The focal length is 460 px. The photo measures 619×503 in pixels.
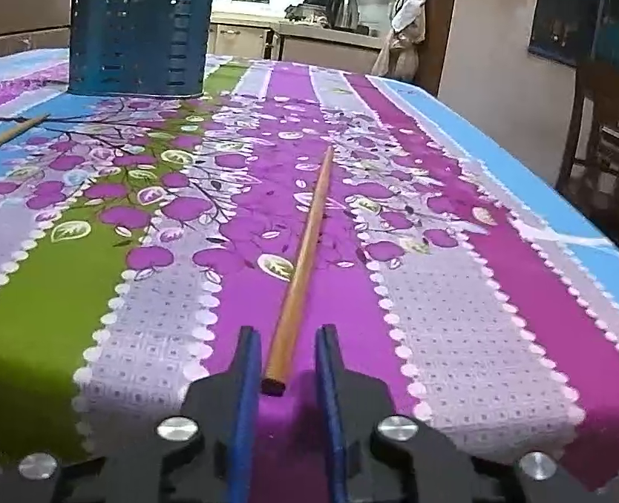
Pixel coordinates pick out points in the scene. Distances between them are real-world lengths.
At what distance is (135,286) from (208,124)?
0.747ft

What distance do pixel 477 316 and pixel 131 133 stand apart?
0.264 meters

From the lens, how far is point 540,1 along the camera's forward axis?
1.446m

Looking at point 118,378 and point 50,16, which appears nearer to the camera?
point 118,378

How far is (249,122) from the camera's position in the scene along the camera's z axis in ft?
1.228

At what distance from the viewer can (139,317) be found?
0.141 meters

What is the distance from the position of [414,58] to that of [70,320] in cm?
168.4

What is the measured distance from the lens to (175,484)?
0.063 meters

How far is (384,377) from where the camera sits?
13.5 cm

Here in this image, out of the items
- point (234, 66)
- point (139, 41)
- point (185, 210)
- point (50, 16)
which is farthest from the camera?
point (50, 16)

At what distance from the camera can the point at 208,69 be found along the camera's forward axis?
0.610m

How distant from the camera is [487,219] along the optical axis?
0.262 metres

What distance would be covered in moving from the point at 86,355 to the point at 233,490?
0.254ft

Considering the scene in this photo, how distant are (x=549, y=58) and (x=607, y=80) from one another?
1.021 feet

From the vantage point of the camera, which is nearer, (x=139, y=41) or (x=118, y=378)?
(x=118, y=378)

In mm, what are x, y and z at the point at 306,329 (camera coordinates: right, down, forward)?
(-1, 26, 150)

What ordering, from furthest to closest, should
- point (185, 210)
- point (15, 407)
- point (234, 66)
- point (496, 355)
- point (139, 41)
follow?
point (234, 66) → point (139, 41) → point (185, 210) → point (496, 355) → point (15, 407)

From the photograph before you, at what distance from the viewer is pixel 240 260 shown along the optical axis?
18.2 centimetres

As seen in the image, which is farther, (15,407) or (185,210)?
(185,210)

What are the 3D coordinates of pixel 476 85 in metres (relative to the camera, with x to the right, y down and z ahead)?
(0.640, -0.620, 1.564)

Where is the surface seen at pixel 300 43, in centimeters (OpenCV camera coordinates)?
(-2.8, -83.3, 169.6)

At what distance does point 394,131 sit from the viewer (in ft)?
1.395

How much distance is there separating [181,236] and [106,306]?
2.25 inches
